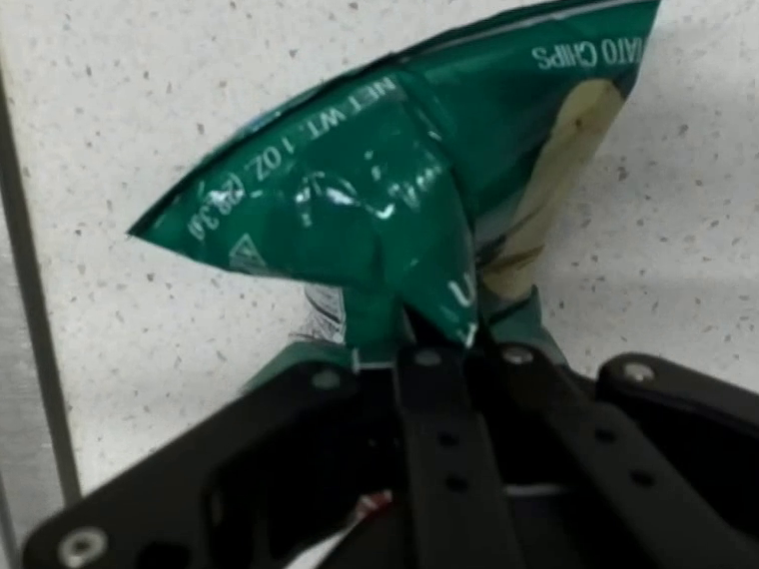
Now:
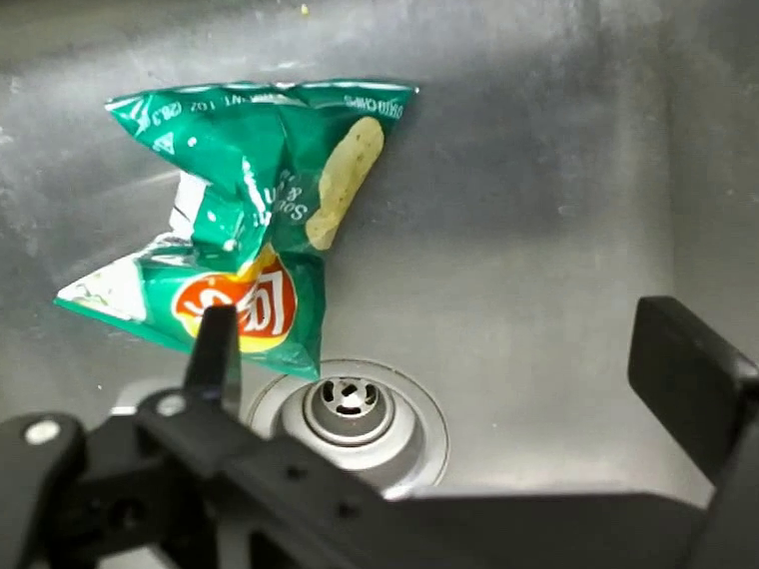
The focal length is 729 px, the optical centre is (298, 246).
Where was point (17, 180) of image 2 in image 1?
out of view
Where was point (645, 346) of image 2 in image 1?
on the gripper
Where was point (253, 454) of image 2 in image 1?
on the gripper
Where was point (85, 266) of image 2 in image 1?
out of view
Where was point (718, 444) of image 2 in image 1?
on the gripper
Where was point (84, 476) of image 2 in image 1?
on the gripper
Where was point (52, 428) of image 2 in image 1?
on the gripper
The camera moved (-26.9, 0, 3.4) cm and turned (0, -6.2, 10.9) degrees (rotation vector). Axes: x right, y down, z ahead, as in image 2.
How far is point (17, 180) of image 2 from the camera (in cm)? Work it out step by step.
In image 1: out of view, so can't triangulate
Depth: about 35.7 cm
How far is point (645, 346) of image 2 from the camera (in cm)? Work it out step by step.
In image 1: it moves with the camera, so can't triangulate
Depth: about 15.5 cm
